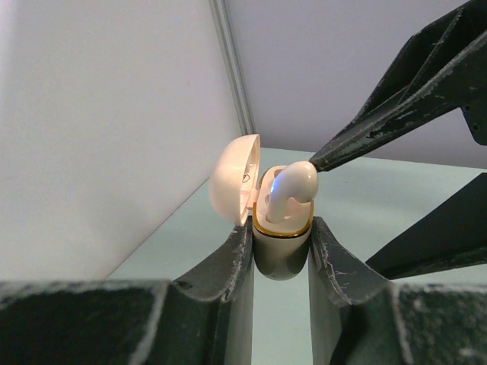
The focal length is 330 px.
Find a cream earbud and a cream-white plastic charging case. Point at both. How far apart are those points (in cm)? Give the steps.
Cream earbud: at (295, 184), depth ~ 11.3 cm
Cream-white plastic charging case: at (237, 197), depth ~ 11.6 cm
Difference across the image ~ 2.1 cm
Depth difference = 11.6 - 11.3 = 0.3 cm
Distance = sqrt(difference across the image**2 + depth difference**2) = sqrt(2.1**2 + 0.3**2) = 2.1 cm
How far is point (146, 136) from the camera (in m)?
0.629
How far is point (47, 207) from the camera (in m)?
0.484
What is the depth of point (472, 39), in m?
0.128
